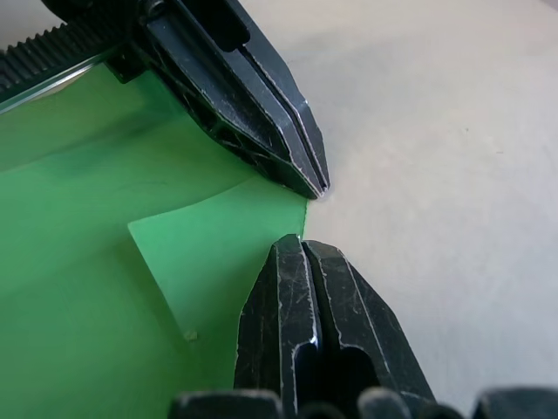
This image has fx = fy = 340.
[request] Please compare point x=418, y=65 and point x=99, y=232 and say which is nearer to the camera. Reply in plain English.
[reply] The nearer one is point x=99, y=232.
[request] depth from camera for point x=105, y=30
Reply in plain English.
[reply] Roughly 10.3 centimeters.
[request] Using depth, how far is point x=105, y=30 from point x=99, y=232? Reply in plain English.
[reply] approx 6.2 centimeters
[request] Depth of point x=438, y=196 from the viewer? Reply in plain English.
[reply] Close to 12.0 centimeters.
